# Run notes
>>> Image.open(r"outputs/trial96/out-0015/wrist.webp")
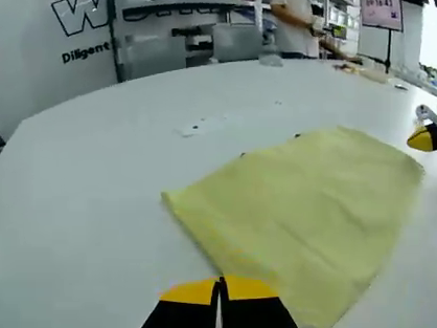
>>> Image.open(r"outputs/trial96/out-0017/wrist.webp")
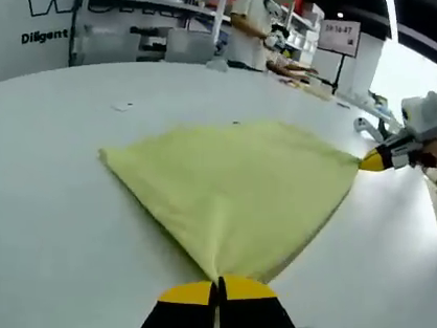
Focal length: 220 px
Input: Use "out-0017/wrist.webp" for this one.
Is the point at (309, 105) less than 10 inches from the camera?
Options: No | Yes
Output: No
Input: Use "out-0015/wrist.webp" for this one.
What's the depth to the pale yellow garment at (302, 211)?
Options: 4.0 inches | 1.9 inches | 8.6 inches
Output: 8.6 inches
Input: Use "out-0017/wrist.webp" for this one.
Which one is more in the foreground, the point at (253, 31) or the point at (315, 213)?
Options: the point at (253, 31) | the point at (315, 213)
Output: the point at (315, 213)
